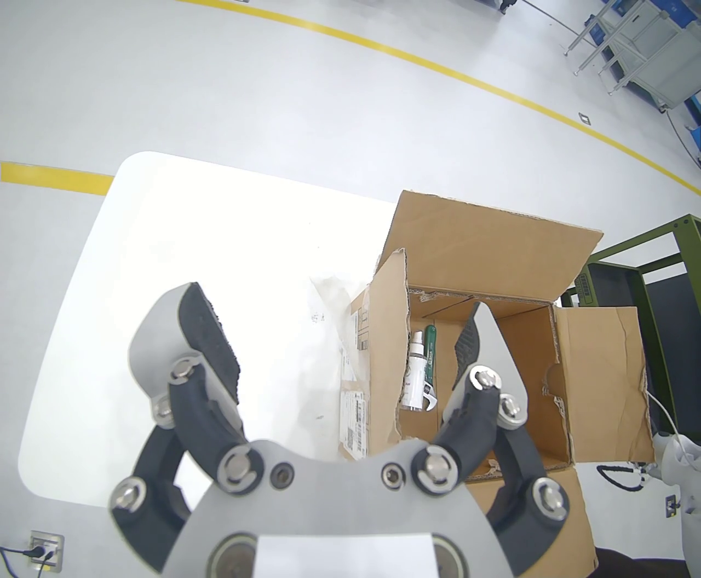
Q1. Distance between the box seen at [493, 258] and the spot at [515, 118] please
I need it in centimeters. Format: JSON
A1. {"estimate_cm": 223.8}

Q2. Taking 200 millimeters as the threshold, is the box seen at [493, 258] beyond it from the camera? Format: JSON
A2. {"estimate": true}

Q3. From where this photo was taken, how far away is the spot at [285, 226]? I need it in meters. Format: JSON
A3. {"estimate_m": 0.512}

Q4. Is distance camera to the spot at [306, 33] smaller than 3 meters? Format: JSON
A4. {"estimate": true}

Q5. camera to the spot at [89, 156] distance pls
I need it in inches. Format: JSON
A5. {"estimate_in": 42.0}

